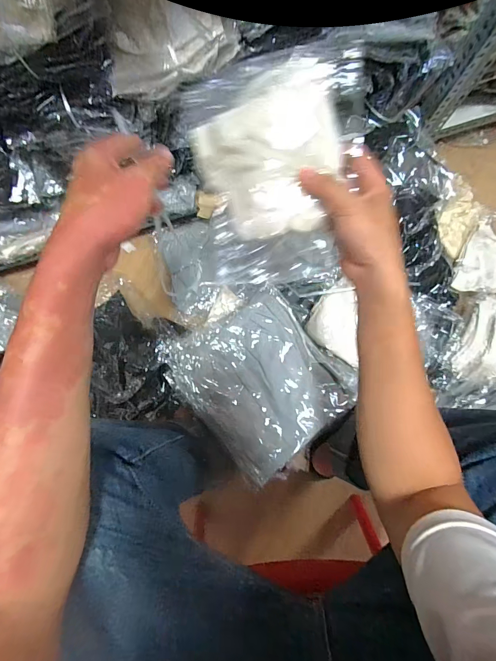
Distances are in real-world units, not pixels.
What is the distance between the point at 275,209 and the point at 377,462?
286 millimetres

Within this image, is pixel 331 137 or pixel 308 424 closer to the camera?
pixel 331 137

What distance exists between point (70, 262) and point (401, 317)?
0.292 meters

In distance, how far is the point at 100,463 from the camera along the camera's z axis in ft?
1.106

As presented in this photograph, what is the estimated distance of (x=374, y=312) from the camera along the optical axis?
351mm

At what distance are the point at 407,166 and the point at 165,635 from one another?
2.533ft

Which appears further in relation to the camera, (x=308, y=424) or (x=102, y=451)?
(x=308, y=424)

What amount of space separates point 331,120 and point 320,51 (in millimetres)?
350

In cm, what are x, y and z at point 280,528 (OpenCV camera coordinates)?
(7.2, 44.2, 76.9)

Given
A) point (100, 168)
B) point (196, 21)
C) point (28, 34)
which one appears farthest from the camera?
point (196, 21)

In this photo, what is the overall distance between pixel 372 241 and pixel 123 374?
0.553 metres

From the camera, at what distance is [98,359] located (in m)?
0.692

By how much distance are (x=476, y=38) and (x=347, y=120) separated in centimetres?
24.2

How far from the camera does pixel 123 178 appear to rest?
0.872ft

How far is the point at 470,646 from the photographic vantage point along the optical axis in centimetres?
20.0

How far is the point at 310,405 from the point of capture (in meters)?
0.566

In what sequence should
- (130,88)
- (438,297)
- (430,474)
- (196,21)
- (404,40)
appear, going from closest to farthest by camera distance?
(430,474) → (196,21) → (130,88) → (404,40) → (438,297)

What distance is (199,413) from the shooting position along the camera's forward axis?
1.940 ft

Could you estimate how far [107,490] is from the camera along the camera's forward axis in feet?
1.039

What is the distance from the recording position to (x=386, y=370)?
1.162 ft

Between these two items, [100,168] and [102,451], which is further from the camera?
[102,451]

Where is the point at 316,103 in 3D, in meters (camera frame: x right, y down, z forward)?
(0.064, -0.210, 0.320)

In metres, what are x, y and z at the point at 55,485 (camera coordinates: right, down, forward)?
(-0.136, 0.109, 0.244)
